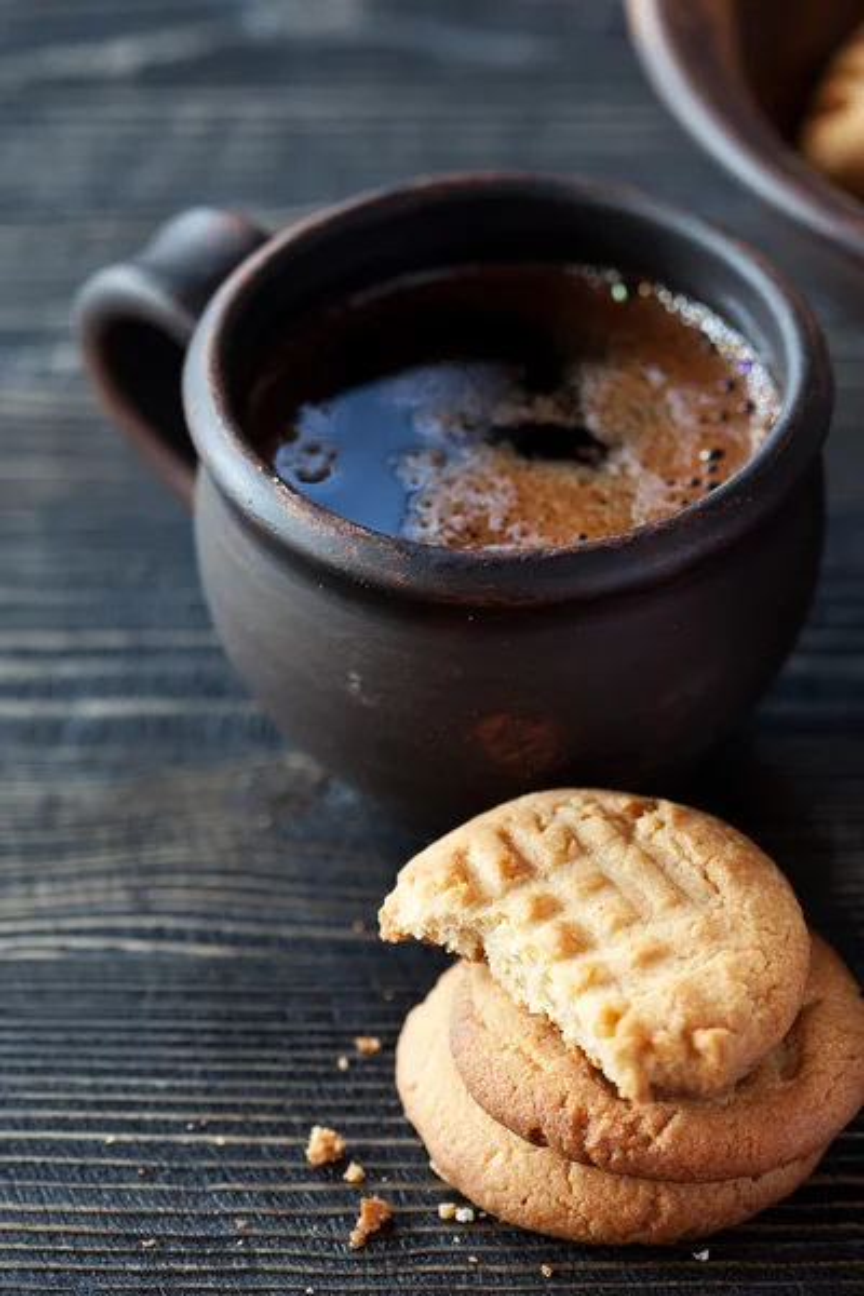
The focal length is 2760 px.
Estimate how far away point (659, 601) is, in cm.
37.7
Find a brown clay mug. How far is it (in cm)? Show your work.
Pixel: (448, 616)
Edge pixels: (91, 286), (765, 681)
Size in the image = √((765 - 91)² + (681 - 286)²) = 781 px
Physical size ≈ 11.1 cm
Distance = focal length · physical size / size in the image = 2760 · 11.1 / 781 = 39.2 cm
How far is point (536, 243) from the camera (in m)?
0.433
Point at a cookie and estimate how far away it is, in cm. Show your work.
Pixel: (547, 1171)
Edge pixels: (400, 1089), (737, 1223)
Size in the image = √((737 - 400)² + (1223 - 1089)²) = 363 px
Physical size ≈ 4.9 cm
Distance = focal length · physical size / size in the image = 2760 · 4.9 / 363 = 37.3 cm
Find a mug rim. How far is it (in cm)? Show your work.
Pixel: (515, 567)
Edge pixels: (191, 430), (826, 411)
Size in the image = √((826 - 191)² + (430 - 411)²) = 635 px
Physical size ≈ 8.7 cm
Distance = focal length · physical size / size in the image = 2760 · 8.7 / 635 = 37.8 cm
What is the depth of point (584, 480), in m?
0.404
